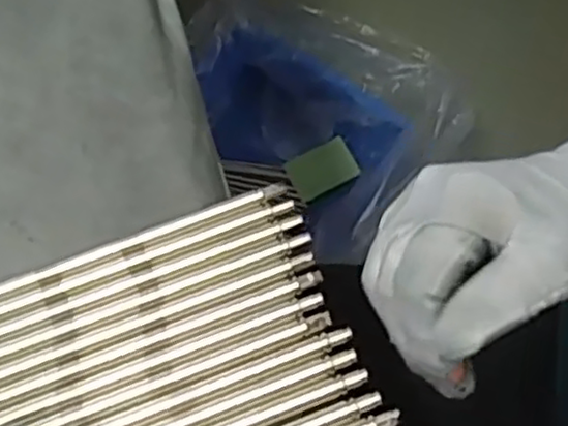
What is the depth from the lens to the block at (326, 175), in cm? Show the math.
Edges: (291, 187), (353, 155)
Physical size across the line of sight ≈ 10.0 cm
Size in the image = sqrt((353 - 291)^2 + (187 - 155)^2) = 70 px
Focal length ≈ 760 px
Distance from the camera = focal length * physical size / size in the image = 760 * 10.0 / 70 = 108.6 cm
